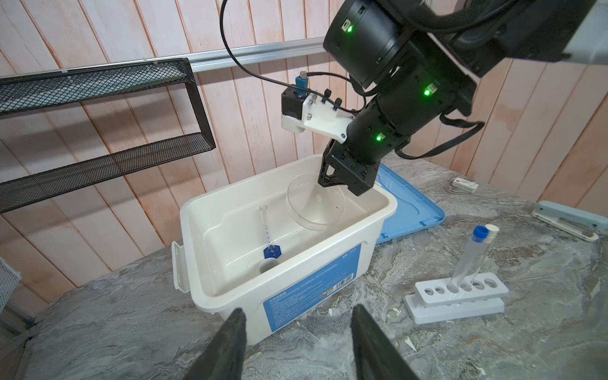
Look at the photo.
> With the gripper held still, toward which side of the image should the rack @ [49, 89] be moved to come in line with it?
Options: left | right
right
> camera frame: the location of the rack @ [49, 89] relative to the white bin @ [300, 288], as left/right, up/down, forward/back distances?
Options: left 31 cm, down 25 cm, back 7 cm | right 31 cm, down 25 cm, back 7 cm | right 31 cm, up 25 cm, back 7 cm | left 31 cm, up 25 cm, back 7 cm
left 31 cm, up 25 cm, back 7 cm
